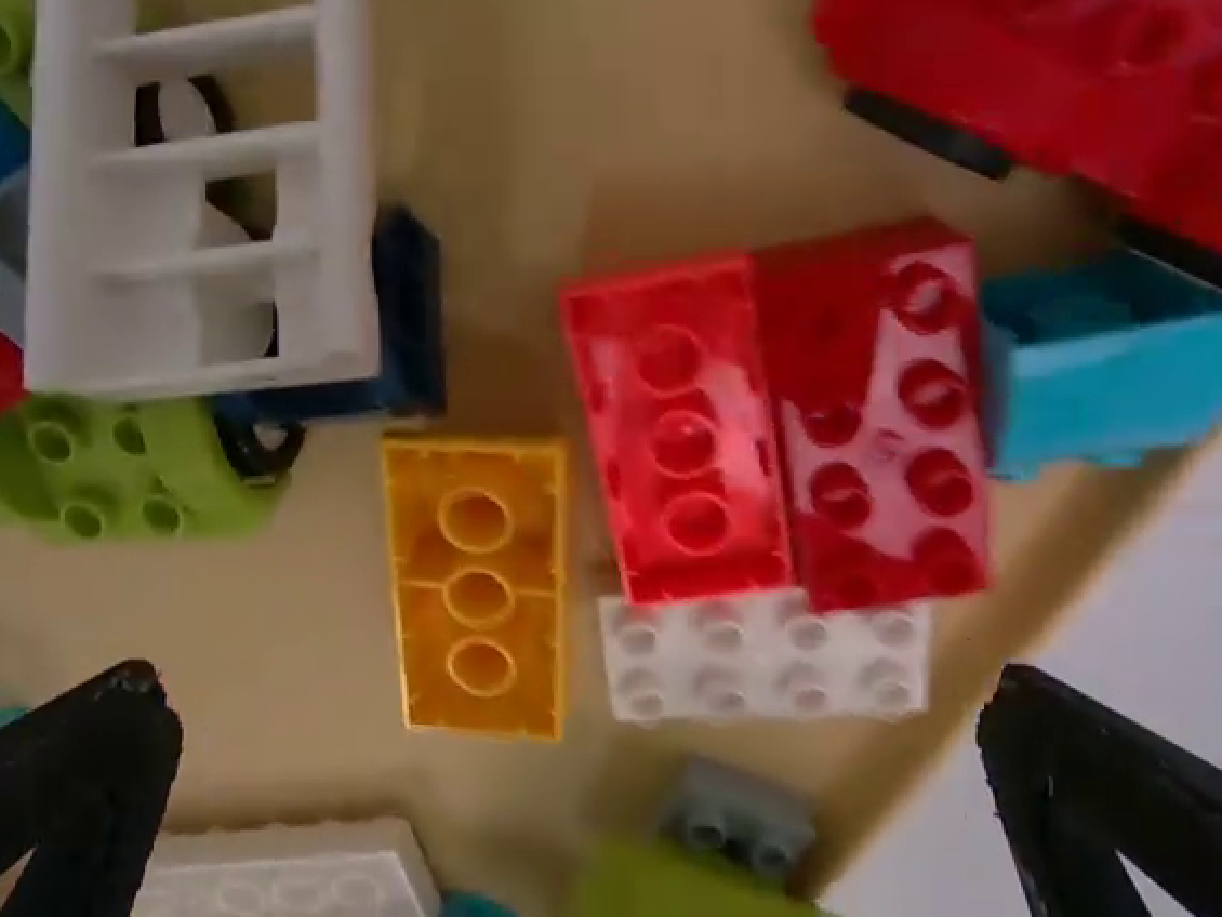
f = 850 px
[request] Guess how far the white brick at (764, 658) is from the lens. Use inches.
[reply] 6.8 inches
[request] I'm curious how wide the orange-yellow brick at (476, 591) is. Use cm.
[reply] 3.3 centimetres
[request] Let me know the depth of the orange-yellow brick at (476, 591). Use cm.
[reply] 16.1 centimetres
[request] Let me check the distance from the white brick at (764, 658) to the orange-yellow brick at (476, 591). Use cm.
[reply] 6.1 centimetres
